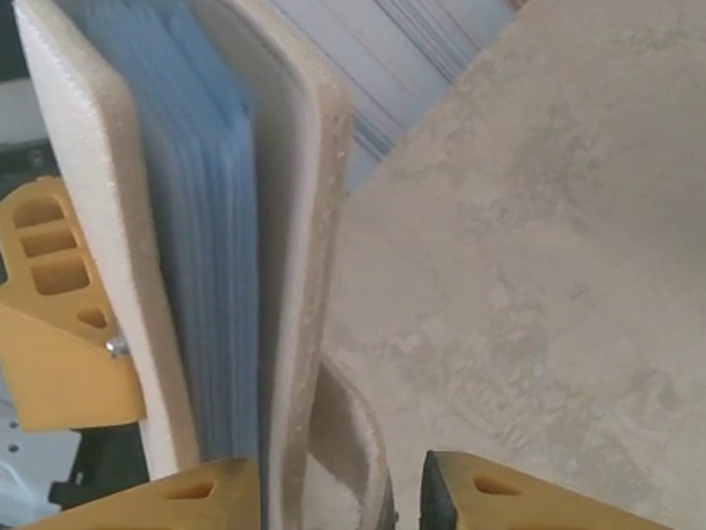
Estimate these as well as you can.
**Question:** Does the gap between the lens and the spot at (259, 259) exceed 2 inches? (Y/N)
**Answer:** Y

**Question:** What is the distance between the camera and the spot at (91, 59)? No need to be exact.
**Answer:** about 3 inches

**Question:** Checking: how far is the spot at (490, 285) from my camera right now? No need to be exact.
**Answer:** about 19 inches

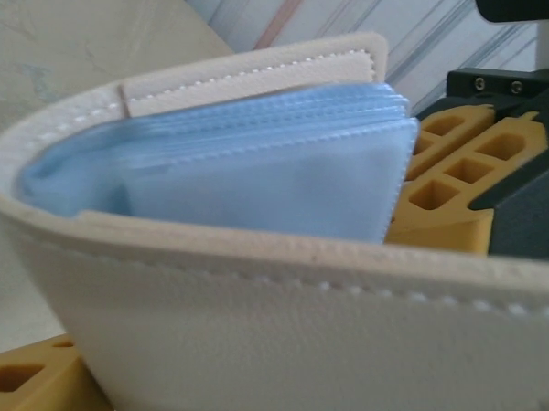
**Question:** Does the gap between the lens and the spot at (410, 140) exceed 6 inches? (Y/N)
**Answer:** N

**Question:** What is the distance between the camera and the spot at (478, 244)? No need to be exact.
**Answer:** about 3 inches

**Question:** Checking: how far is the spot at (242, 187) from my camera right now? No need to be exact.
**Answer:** about 3 inches

